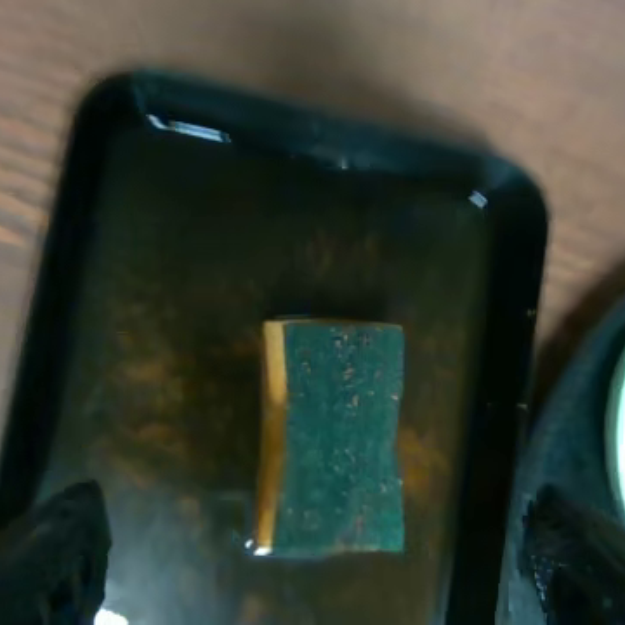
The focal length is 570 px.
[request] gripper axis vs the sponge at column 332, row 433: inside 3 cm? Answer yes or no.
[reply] no
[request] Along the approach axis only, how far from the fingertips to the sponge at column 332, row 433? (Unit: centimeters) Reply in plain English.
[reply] Around 10.2 cm to go.
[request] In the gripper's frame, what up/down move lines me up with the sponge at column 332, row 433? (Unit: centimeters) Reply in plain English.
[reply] Move 6.3 cm down.
